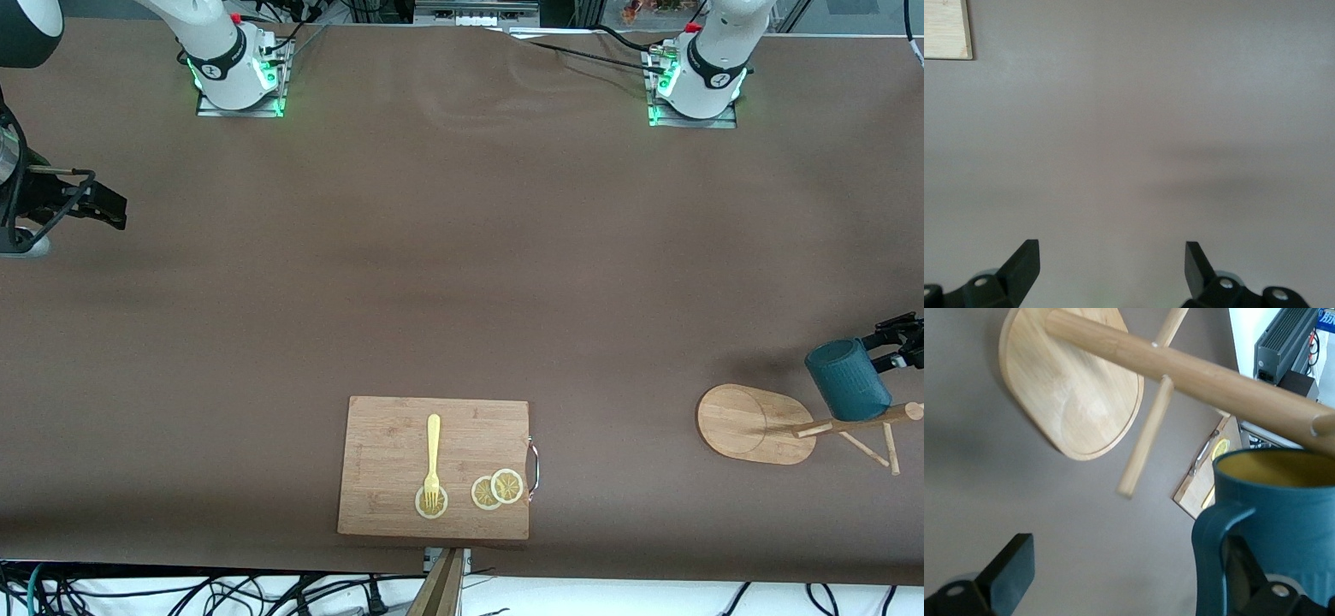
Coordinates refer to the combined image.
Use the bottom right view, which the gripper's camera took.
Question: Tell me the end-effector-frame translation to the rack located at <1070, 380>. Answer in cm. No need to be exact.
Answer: left 7, then up 8, then forward 16

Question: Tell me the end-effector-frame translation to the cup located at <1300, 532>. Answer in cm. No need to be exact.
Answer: right 8, then up 1, then back 2

